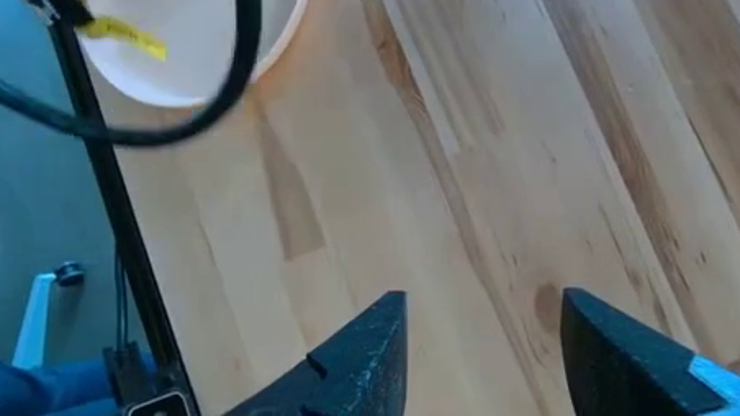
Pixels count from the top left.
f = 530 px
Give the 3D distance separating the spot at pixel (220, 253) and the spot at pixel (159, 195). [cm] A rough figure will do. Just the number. 7
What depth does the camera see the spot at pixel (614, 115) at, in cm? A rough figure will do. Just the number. 29
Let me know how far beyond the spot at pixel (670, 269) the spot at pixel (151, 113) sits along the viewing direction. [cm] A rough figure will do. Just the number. 14
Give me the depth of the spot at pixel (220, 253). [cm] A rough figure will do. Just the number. 38
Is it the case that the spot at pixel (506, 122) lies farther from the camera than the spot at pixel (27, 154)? no
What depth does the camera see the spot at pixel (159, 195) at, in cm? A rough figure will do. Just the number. 40
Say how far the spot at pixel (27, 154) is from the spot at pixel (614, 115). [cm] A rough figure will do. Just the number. 167
